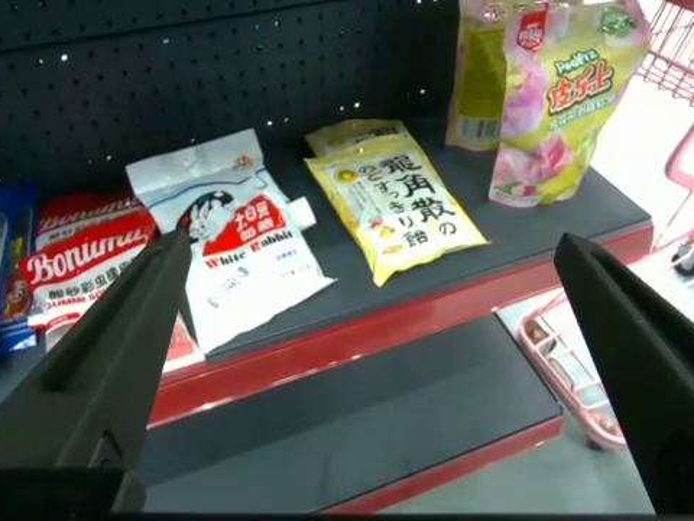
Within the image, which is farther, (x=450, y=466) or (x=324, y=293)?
(x=450, y=466)

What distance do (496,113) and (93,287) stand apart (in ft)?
1.570

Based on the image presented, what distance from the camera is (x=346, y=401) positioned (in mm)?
781

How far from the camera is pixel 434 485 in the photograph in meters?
0.751

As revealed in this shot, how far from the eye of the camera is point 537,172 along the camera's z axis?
1.678ft

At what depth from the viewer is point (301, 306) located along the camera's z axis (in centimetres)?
44.0

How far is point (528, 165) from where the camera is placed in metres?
0.507

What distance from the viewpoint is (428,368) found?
82.4 centimetres

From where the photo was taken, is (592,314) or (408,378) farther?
(408,378)

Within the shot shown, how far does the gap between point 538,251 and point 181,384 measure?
37.6 centimetres

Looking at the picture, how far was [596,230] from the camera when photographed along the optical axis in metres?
0.525

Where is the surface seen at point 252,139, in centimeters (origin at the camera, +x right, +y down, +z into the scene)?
(-10.3, -13.1, 51.8)

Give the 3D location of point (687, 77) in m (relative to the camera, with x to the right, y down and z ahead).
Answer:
(0.371, -0.199, 0.520)

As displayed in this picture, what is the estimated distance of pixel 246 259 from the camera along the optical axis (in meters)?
0.437

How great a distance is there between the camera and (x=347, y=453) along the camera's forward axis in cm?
72.8

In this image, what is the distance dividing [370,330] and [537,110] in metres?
0.270

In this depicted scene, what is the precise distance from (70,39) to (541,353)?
81.1 cm

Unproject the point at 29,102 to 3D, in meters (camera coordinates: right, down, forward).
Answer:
(-0.318, -0.159, 0.469)

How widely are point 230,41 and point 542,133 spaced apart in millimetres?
340

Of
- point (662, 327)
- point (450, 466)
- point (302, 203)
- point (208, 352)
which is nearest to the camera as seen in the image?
point (662, 327)

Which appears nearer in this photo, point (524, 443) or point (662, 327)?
point (662, 327)

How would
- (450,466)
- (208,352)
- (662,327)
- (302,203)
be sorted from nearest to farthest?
(662,327)
(208,352)
(302,203)
(450,466)

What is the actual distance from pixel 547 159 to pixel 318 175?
24.5 cm
